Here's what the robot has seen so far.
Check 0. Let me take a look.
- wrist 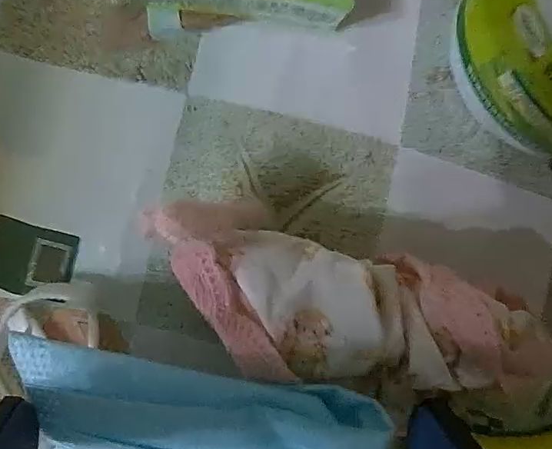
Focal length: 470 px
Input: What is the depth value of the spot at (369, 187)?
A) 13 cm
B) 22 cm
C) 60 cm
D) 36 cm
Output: A)
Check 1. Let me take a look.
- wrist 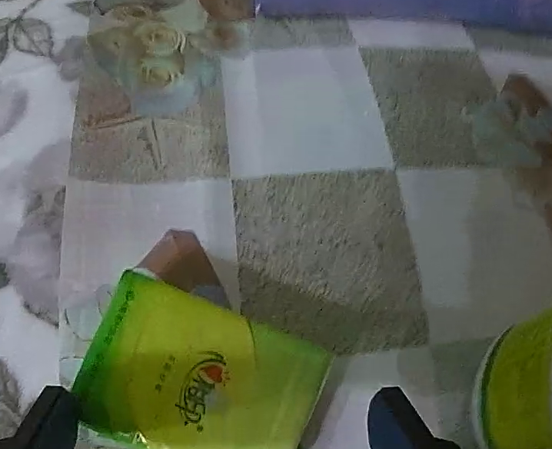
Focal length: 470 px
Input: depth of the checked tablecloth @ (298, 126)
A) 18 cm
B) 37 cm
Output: A)
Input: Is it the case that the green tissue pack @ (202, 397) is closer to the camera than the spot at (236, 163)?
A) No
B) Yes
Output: B)
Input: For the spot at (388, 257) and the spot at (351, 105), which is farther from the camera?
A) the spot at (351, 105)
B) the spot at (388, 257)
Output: A)
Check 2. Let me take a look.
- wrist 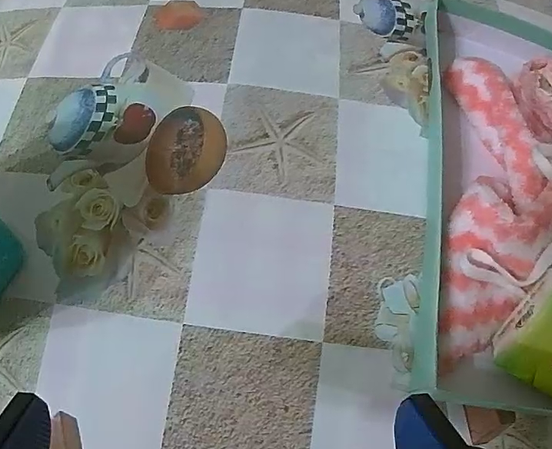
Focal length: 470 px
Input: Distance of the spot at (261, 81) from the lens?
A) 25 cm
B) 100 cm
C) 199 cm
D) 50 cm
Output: A)
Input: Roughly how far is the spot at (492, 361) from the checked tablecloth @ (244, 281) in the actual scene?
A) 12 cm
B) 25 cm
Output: A)
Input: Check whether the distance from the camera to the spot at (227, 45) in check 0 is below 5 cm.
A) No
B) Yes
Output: A)
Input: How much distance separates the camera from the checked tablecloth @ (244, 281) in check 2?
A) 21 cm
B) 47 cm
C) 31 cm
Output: A)
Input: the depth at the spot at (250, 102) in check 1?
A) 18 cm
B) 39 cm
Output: A)
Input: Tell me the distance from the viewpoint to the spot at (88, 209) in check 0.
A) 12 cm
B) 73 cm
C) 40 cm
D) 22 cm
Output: A)
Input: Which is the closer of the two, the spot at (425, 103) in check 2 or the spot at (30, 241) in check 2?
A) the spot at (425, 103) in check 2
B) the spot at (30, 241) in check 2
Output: B)
